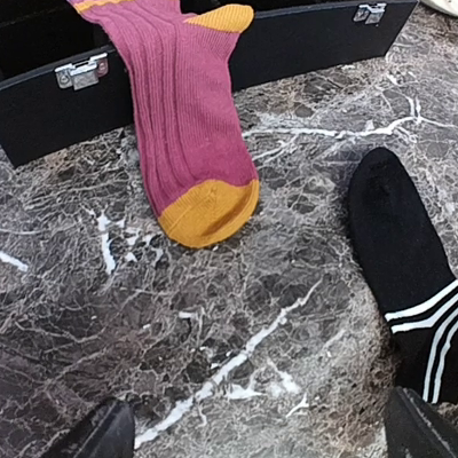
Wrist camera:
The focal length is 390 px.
**Question:** Is the right half of the image free of the sock at pixel <435, 322>?
**Answer:** no

**Question:** Is the black divided box at pixel <50, 80> most distant from the right or left edge of the photo?
**Answer:** right

